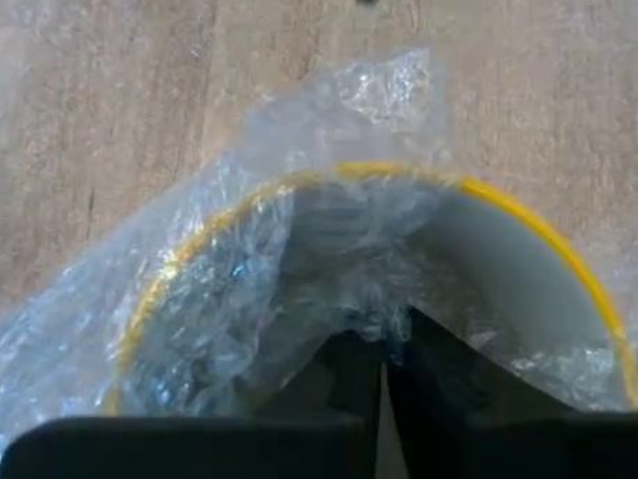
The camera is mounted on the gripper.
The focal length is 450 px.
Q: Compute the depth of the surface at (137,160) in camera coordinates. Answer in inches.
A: roughly 7.2 inches
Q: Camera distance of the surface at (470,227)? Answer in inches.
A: roughly 4.2 inches
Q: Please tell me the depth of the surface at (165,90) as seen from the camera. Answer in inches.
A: roughly 7.4 inches
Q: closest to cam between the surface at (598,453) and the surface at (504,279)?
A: the surface at (598,453)
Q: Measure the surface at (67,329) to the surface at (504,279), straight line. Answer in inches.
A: roughly 5.9 inches
